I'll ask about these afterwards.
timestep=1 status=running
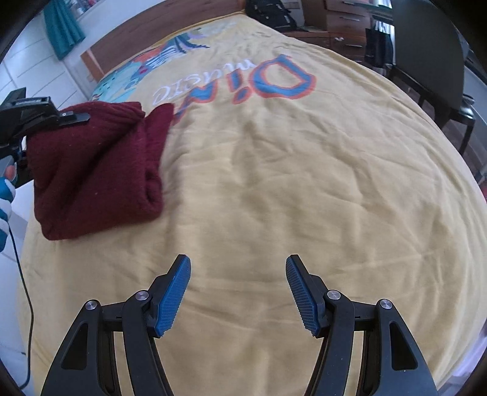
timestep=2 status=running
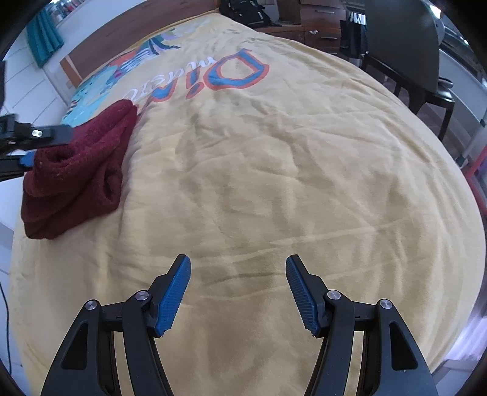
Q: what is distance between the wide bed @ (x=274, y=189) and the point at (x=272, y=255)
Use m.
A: 0.056 m
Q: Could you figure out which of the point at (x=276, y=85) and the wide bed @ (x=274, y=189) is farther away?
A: the point at (x=276, y=85)
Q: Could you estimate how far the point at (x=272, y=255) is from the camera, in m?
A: 0.137 m
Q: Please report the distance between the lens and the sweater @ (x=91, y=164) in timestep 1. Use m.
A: 0.210 m
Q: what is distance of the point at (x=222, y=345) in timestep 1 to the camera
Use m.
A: 0.123 m
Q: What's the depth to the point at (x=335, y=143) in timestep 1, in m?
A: 0.178 m
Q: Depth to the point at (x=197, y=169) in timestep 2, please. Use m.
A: 0.184 m
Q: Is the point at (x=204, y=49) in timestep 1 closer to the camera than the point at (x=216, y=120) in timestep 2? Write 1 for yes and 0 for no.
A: 0
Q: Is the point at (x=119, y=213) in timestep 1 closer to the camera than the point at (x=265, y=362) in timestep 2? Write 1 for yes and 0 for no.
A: 0
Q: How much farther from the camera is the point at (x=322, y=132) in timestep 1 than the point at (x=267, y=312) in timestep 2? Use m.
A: 0.070 m
